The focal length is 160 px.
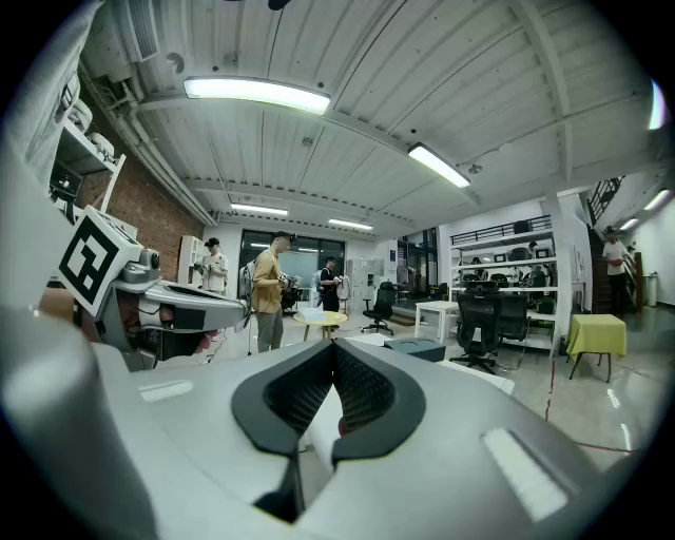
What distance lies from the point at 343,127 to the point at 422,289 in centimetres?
586.1

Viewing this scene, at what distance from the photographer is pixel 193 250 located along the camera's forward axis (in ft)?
9.487

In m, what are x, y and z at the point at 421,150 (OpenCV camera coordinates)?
(0.945, -1.234, 1.392)

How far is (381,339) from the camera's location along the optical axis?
2.983 feet

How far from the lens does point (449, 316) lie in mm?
2820

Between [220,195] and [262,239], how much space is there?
183.0 cm

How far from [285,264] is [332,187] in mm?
3004

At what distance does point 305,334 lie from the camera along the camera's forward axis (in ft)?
5.469

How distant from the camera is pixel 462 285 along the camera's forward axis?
2.652 m

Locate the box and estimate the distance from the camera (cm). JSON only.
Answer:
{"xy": [418, 346], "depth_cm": 60.0}

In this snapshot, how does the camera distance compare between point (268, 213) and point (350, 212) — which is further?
point (268, 213)

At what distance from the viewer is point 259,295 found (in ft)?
5.162

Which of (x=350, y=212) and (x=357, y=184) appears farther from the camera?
(x=350, y=212)

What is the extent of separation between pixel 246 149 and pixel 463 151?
10.242 ft

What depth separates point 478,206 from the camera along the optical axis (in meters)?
2.603

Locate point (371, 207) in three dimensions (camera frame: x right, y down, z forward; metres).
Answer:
(0.910, -1.379, 3.721)

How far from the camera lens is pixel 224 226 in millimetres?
4238

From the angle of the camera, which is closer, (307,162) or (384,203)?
(307,162)
